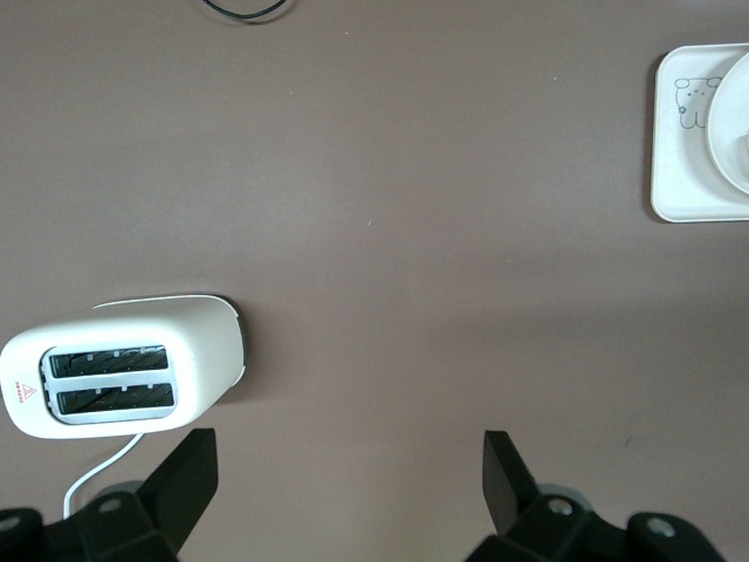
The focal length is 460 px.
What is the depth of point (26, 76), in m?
0.588
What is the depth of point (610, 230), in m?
0.605
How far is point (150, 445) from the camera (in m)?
0.649
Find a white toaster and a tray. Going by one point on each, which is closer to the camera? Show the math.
White toaster: at (118, 364), depth ≈ 51.4 cm
Tray: at (689, 153), depth ≈ 58.8 cm
Comparison: 51.4 < 58.8
Answer: white toaster
